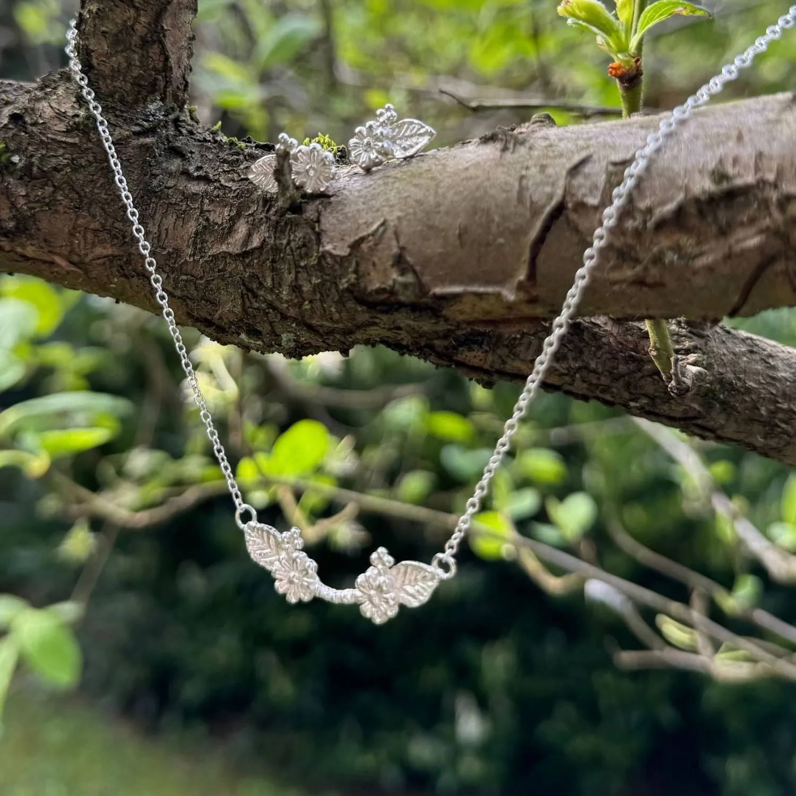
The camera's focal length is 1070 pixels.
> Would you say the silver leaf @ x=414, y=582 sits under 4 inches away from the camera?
Nope
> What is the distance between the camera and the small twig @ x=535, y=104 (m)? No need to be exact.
0.28 meters
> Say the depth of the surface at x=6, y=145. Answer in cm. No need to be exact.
20 centimeters
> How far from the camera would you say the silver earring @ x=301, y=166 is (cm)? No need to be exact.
19 centimeters
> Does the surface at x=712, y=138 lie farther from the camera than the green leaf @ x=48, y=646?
Nope
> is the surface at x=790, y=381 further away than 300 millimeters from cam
Nope
